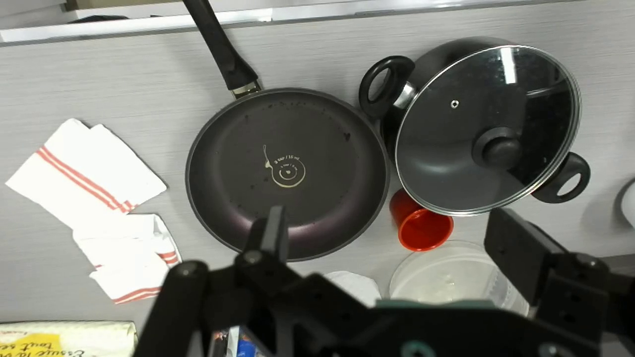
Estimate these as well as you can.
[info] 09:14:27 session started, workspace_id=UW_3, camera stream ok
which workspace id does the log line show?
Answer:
the workspace id in the log is UW_3.
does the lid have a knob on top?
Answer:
yes, there's a round dark knob in the middle of the lid.
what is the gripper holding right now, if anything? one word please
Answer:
nothing
distance from camera to the orange cup near (x=425, y=229), in metres?
Answer:
about 0.66 metres
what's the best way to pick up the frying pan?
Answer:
grip it by the long handle
